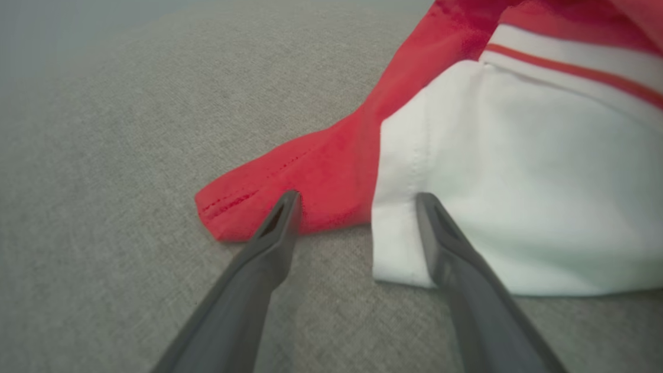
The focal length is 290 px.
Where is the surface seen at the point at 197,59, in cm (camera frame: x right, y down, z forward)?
(-13.1, -12.4, 28.2)

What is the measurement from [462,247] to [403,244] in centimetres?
2.8

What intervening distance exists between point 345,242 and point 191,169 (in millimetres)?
103

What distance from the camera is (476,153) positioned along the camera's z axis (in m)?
0.108

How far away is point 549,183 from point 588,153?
0.050ft

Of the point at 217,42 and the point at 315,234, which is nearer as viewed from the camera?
the point at 315,234

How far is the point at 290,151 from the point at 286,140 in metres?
0.026

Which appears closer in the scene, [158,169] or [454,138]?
[454,138]

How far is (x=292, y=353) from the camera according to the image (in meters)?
0.098

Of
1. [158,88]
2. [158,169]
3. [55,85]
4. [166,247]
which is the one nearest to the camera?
[166,247]

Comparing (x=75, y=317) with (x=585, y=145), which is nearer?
(x=585, y=145)

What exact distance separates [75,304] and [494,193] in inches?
6.91

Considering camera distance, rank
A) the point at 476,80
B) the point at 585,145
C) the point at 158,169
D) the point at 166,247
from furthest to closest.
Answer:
the point at 158,169 → the point at 166,247 → the point at 476,80 → the point at 585,145

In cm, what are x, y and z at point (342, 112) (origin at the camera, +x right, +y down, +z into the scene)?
(0.7, -4.8, 18.6)

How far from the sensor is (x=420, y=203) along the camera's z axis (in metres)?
0.104

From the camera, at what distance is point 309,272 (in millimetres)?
116

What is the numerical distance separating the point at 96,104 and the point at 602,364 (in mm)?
346

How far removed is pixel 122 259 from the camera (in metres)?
0.135

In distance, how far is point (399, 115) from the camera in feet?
0.389

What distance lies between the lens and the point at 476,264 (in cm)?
7.4

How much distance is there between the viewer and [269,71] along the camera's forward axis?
241 millimetres

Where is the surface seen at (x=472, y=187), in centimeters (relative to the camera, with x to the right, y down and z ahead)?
(5.3, 0.0, 10.7)

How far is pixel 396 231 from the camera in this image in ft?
0.354
